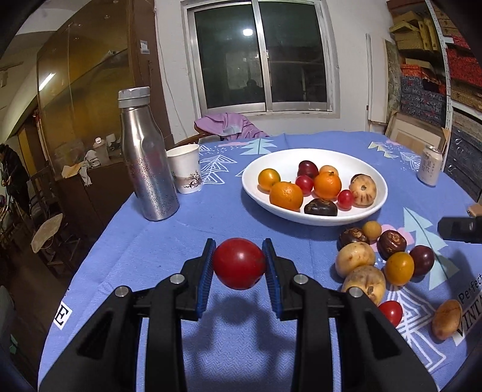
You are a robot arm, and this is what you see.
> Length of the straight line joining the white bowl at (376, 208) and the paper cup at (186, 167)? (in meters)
0.314
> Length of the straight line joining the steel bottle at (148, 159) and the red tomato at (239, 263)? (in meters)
0.217
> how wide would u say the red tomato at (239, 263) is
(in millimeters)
32
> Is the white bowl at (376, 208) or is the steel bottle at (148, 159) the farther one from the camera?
steel bottle
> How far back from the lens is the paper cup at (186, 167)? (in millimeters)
328
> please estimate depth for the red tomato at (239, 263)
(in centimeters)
9.6
